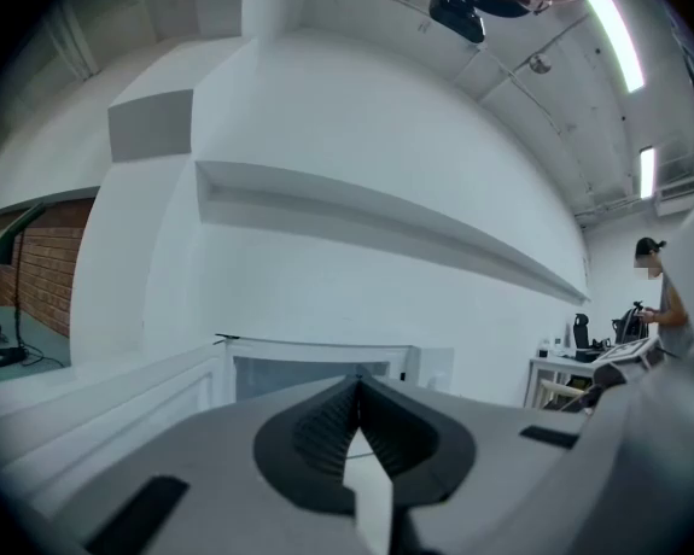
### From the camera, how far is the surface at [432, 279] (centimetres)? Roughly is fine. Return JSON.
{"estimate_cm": 77}

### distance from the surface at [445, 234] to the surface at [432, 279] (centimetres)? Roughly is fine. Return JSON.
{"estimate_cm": 24}

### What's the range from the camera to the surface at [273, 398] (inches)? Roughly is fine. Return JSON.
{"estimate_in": 3}

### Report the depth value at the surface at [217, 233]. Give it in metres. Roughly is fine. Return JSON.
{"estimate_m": 0.57}

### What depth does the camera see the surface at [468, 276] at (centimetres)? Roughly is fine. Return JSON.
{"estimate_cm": 84}

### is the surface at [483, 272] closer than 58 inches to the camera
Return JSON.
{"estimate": true}

